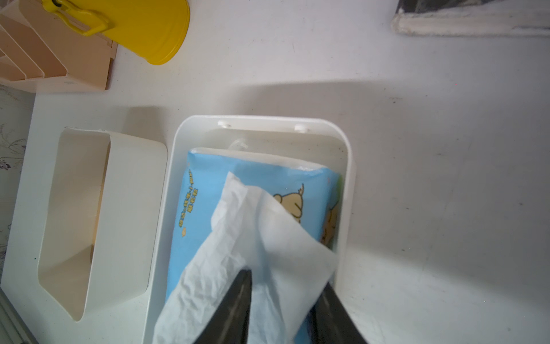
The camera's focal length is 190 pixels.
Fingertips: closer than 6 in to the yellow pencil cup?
nope

